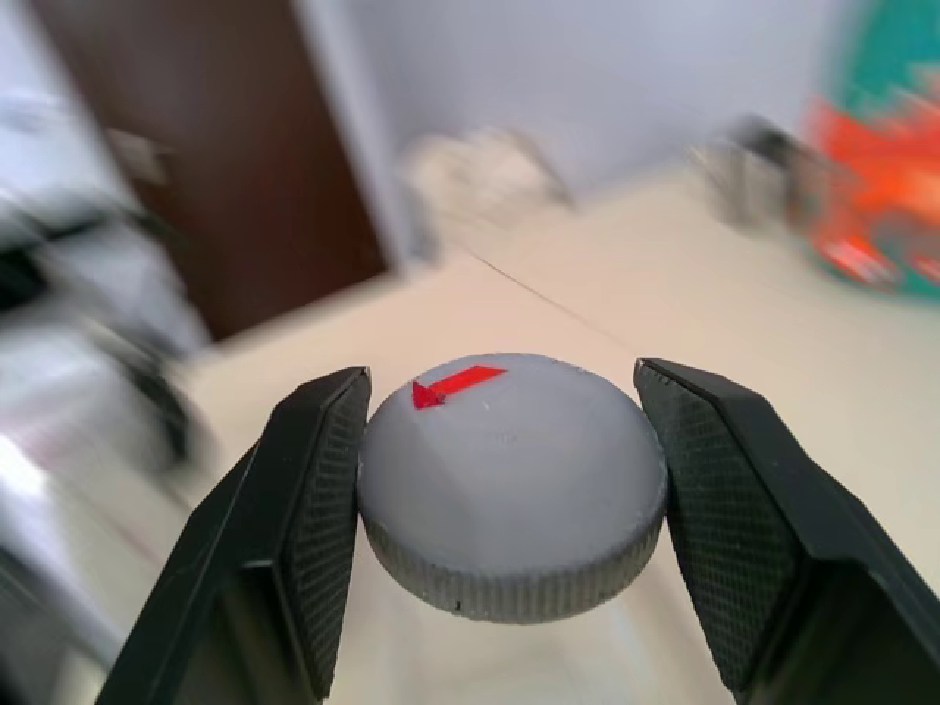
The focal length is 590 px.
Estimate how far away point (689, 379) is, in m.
0.09
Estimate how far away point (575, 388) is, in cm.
9.7
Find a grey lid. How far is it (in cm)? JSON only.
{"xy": [510, 476], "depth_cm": 8.1}
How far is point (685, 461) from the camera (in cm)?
8.1
